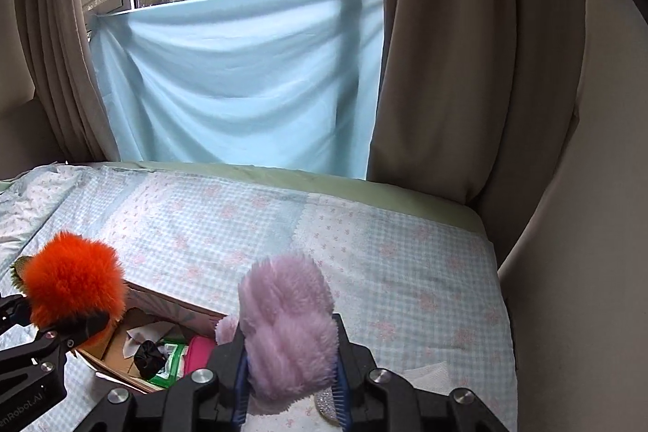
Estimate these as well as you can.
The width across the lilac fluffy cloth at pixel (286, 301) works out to 3.3 centimeters.
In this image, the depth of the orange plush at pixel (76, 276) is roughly 12.3 centimeters.
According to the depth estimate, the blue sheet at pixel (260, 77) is 85.6 centimeters from the camera.
